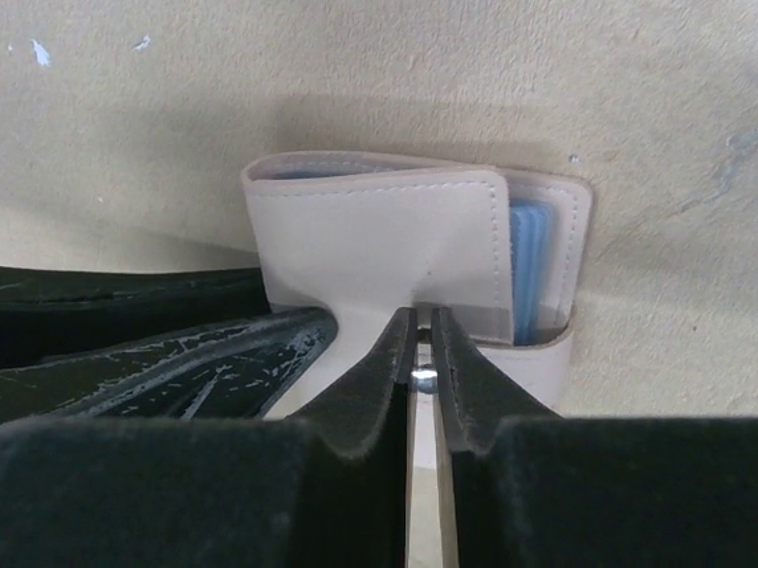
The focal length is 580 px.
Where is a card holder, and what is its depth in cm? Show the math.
Position in the image: (382, 227)
Edge pixels: (265, 285), (578, 271)
Apparent span = √((578 − 265)² + (285 − 271)²) = 313 px
Physical span ≈ 8.4 cm
Depth = focal length × physical span ÷ apparent span = 580 × 8.4 ÷ 313 = 15.6 cm
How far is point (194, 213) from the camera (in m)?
0.180
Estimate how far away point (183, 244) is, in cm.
18.8
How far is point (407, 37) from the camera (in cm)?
13.2
